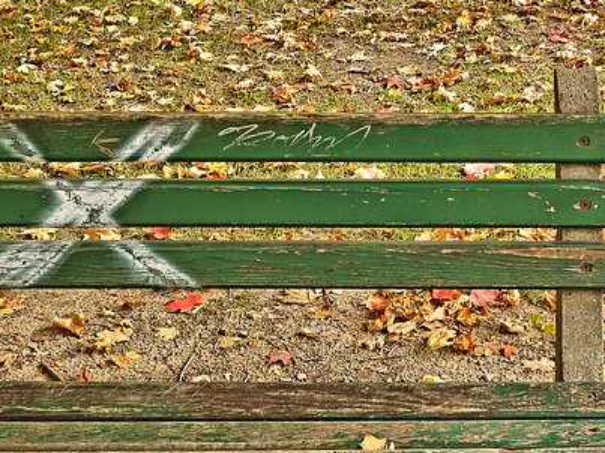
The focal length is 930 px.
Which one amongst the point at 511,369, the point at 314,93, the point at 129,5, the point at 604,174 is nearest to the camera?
the point at 511,369

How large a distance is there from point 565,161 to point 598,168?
0.46ft

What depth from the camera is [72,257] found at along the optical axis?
224 centimetres

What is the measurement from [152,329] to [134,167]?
129 centimetres

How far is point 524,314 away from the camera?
343cm

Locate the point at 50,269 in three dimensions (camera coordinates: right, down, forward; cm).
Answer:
(-59, 10, 225)

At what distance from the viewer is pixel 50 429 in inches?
77.3

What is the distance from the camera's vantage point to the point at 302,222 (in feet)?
7.13

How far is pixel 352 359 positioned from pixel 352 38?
10.0 feet

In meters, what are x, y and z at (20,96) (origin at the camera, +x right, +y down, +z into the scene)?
(-1.58, -0.73, 5.33)

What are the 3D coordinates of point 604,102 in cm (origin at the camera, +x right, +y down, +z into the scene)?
(153, -63, 463)

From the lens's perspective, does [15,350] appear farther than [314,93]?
No

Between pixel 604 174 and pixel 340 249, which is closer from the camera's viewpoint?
pixel 340 249

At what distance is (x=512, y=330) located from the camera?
3.31 metres

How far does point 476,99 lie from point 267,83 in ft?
3.98

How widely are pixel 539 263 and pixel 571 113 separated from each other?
0.36 meters

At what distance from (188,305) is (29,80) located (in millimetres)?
2486

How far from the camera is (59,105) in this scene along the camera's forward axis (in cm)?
522

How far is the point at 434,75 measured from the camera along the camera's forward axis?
5.21 metres

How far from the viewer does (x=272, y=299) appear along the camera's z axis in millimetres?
3664

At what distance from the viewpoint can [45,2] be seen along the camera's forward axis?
21.9 ft

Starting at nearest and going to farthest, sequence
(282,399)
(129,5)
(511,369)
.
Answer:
(282,399) < (511,369) < (129,5)

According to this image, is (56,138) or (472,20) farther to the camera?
(472,20)
